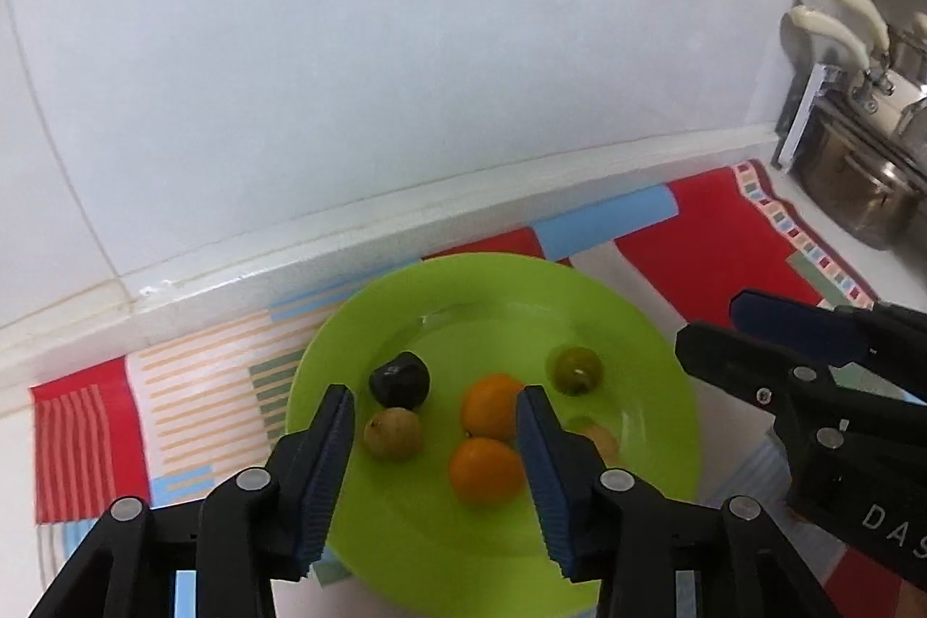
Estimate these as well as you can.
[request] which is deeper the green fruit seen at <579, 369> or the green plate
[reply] the green fruit
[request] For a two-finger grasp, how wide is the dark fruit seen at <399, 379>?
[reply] 3.0 cm
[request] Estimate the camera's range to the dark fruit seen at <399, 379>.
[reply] 21.5 cm
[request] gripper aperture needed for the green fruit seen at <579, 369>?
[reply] 2.8 cm
